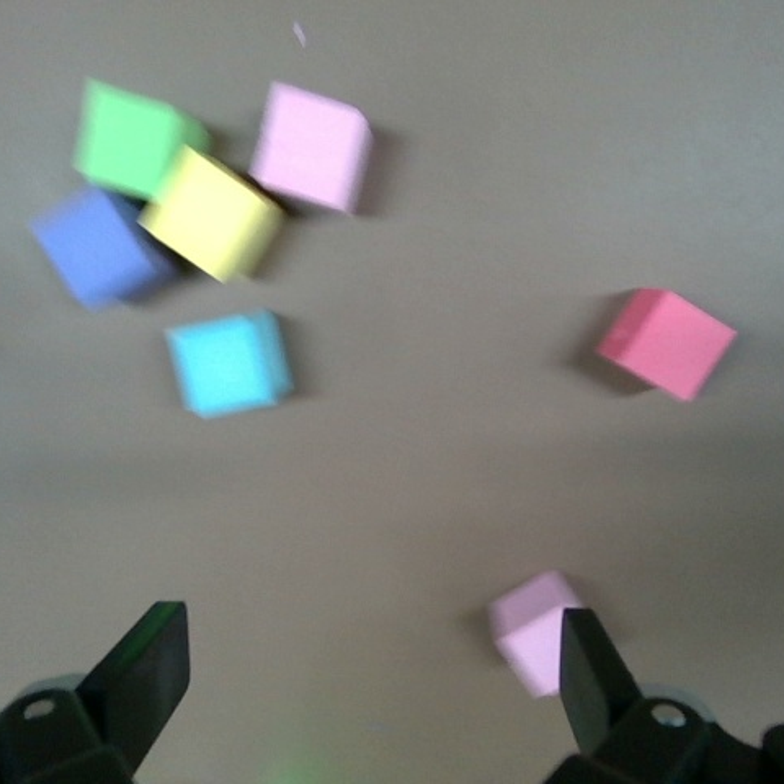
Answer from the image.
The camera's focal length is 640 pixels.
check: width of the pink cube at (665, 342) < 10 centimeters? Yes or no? Yes.
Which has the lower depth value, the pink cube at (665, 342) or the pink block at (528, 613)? The pink cube is nearer the lens.
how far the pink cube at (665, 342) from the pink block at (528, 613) Roughly 24.3 centimeters.
